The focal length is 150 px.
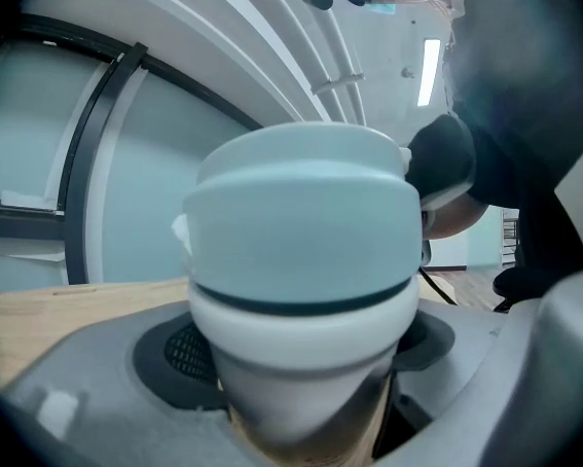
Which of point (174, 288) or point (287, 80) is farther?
point (287, 80)

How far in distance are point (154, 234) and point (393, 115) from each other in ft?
12.850

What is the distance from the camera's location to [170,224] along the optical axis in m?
0.695

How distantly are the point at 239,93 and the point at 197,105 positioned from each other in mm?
278

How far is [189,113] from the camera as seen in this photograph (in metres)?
0.692

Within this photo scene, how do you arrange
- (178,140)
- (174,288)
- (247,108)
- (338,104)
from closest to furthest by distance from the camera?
(174,288), (178,140), (247,108), (338,104)

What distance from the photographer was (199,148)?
2.615 feet

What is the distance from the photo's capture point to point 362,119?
49.34 inches

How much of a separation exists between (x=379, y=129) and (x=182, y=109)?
360.3 centimetres

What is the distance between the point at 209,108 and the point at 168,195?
657 mm

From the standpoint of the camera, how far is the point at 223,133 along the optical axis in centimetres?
92.4

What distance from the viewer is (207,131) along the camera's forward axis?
0.815 meters

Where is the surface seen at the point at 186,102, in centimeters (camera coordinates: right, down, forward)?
(-64.7, -77.5, 65.5)

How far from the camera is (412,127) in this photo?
2306 millimetres

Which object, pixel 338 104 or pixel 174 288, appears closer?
pixel 174 288

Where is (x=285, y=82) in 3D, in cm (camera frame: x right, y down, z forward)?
(-6.1, -112.9, 87.0)

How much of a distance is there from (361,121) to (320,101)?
1.767 ft

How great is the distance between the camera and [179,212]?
734 millimetres

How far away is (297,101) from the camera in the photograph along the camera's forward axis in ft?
3.494

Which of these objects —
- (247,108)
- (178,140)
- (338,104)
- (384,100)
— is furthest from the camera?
(384,100)

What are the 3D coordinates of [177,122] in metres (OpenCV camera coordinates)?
(-0.655, -0.610, 0.646)

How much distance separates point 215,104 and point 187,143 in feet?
1.219

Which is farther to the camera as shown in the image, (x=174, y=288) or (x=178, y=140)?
(x=178, y=140)
